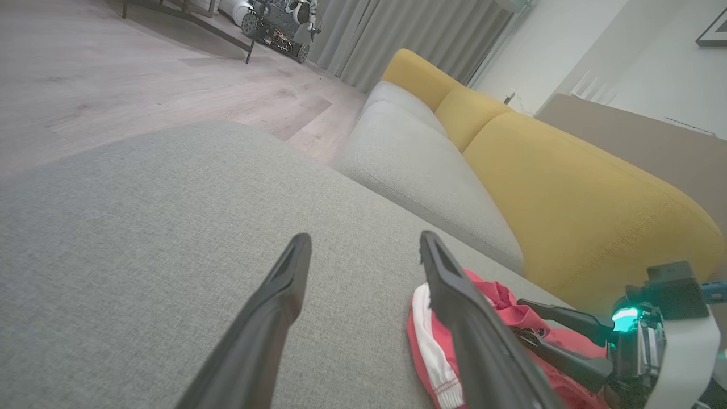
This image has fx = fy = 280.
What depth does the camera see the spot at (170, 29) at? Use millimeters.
It's roughly 1708 millimeters from the lens.

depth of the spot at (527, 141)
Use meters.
Approximately 1.095 meters.

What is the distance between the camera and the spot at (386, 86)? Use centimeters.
Its depth is about 230.1 centimeters.

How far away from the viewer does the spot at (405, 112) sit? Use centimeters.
148.4 centimeters or so.

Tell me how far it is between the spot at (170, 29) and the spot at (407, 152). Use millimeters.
1923 millimeters

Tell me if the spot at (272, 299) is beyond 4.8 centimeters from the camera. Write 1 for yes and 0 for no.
1

